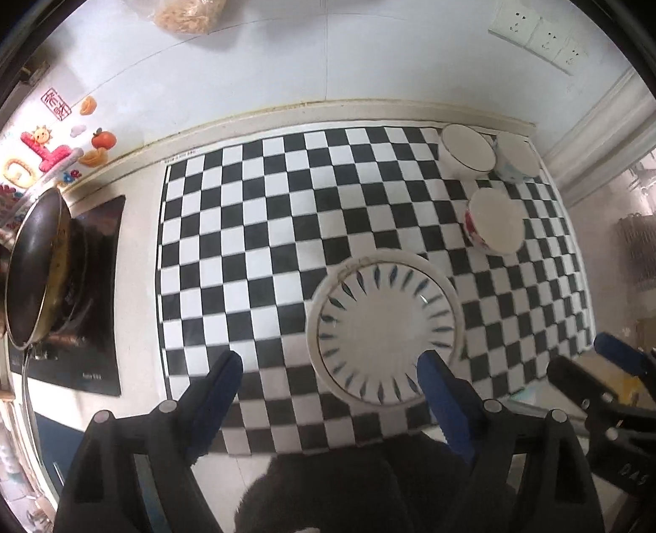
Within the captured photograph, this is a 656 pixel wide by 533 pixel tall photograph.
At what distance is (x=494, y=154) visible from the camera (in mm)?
412

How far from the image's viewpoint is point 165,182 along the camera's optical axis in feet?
1.439

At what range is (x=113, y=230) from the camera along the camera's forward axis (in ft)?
1.339

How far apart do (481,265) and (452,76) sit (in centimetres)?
38.5

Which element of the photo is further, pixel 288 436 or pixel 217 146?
pixel 217 146

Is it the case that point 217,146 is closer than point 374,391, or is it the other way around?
point 374,391

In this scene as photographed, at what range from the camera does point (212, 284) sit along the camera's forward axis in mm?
370

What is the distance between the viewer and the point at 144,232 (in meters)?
0.414

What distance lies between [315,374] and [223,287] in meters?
0.187

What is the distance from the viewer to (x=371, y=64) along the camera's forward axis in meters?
0.369

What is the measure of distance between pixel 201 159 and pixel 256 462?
0.550 m

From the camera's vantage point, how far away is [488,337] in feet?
1.129

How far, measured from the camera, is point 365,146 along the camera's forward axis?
17.52 inches

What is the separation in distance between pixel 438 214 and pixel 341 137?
9.09 inches

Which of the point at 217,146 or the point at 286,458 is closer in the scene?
the point at 286,458

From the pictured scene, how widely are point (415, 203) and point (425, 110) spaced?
23.5cm

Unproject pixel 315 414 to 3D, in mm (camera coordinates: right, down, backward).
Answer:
(-17, 205, -317)

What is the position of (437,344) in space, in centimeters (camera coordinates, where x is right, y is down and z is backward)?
(15.6, 10.8, -33.2)

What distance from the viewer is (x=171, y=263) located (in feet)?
1.259

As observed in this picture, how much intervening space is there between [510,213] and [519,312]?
177 millimetres

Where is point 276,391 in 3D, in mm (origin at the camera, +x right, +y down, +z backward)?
(-72, 174, -326)
